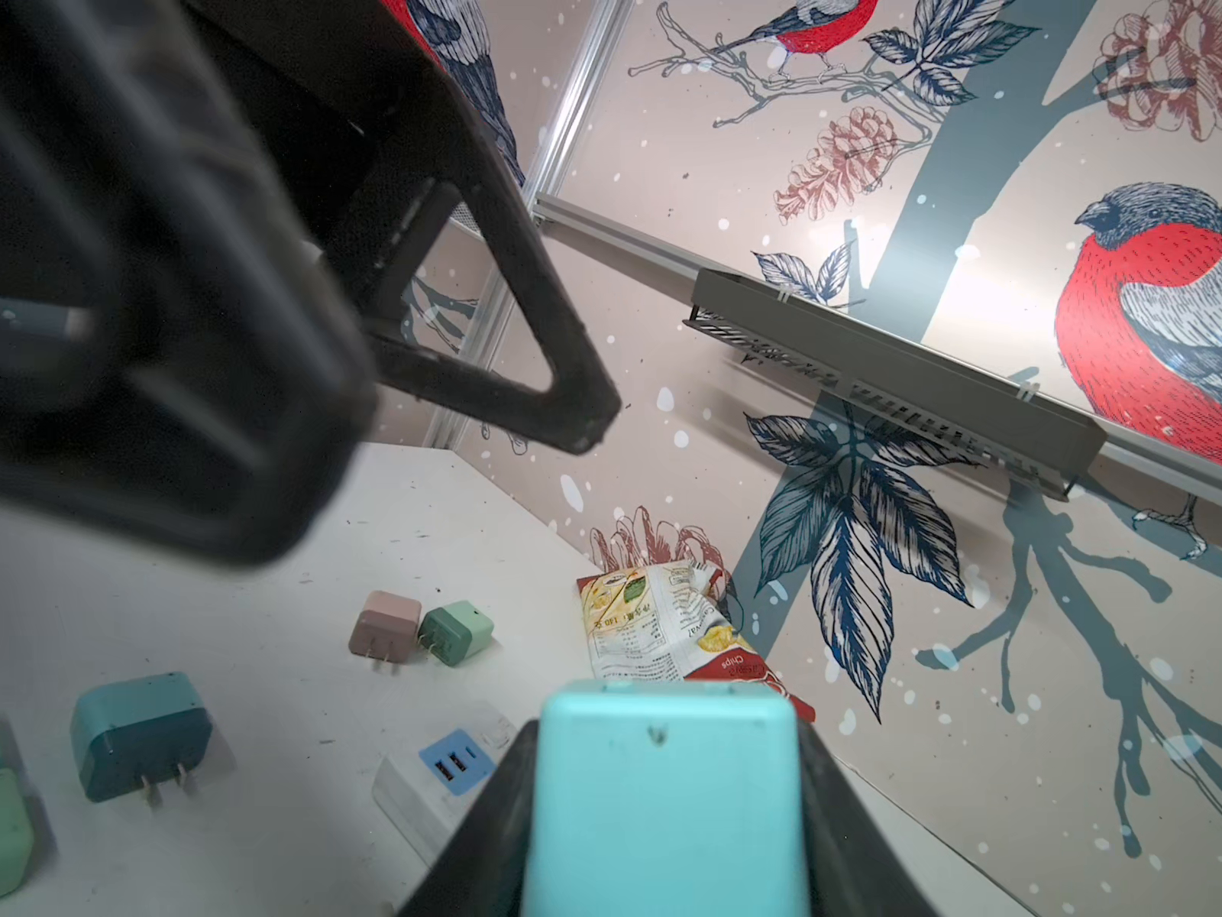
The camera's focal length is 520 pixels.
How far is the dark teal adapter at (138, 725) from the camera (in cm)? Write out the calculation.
True span ≈ 5.0 cm
Edges: (124, 680), (156, 784)
Span in pixels = √((156 - 124)² + (784 - 680)²) = 109 px
Depth = focal length × true span / span in pixels = 520 × 5.0 / 109 = 23.9 cm
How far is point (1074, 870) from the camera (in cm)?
51.0
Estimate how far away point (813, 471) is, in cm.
66.2
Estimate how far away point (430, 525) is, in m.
0.60
